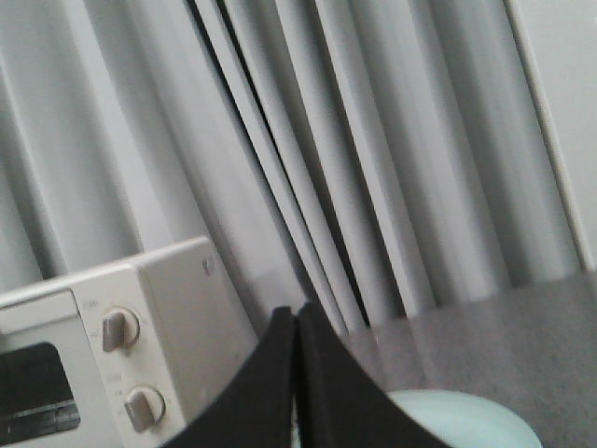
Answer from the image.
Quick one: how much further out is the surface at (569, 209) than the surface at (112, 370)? 264 millimeters
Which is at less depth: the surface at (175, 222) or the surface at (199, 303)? the surface at (199, 303)
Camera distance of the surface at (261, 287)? 715 millimeters
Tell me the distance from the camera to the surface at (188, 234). 705 millimeters
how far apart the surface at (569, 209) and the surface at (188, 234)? 562 millimeters
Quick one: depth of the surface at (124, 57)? 710 millimeters
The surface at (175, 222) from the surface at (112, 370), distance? 316 millimeters
